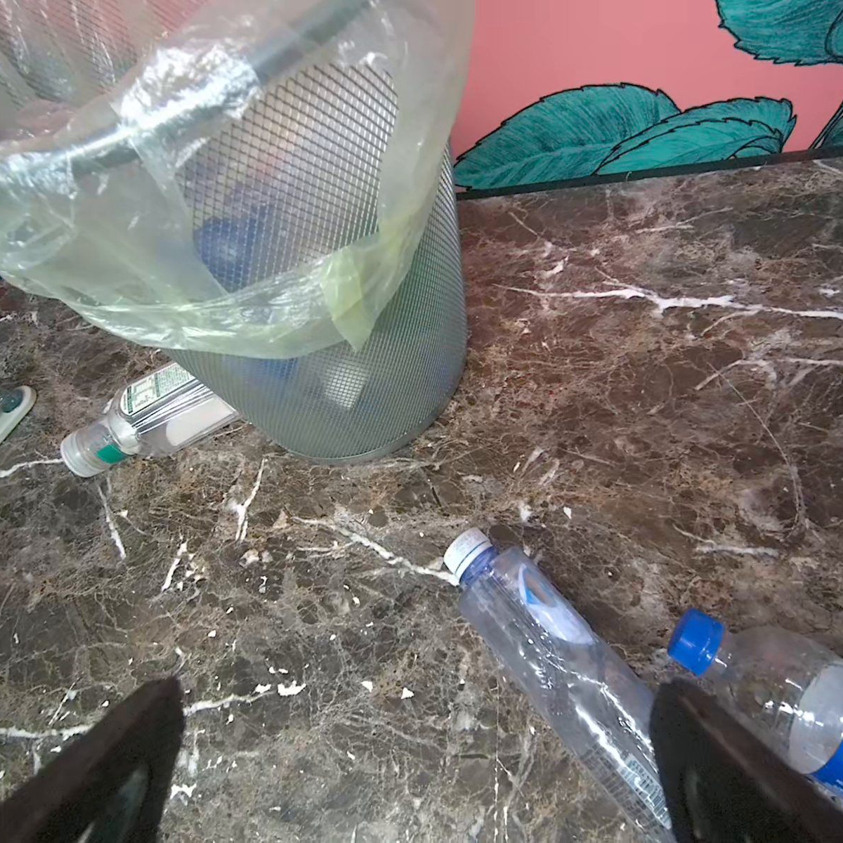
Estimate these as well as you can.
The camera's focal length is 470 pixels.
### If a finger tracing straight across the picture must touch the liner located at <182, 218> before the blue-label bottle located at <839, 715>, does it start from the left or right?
Left.

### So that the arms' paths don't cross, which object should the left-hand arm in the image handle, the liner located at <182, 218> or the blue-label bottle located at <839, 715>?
The liner.

